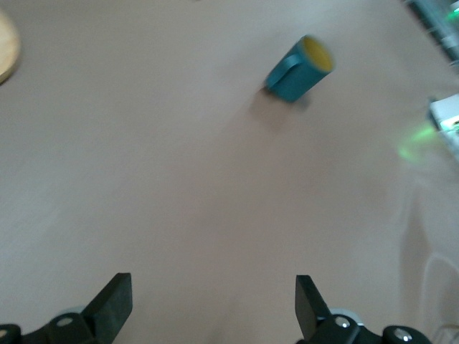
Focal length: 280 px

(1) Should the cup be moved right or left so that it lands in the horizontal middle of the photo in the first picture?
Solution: left
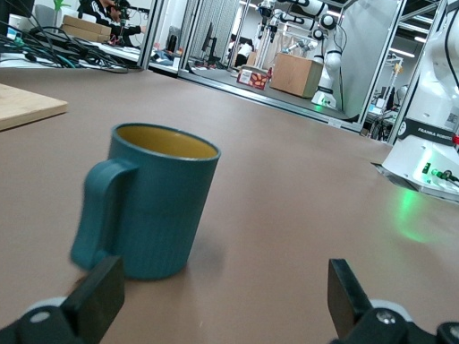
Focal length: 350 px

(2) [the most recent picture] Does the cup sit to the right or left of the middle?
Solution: left
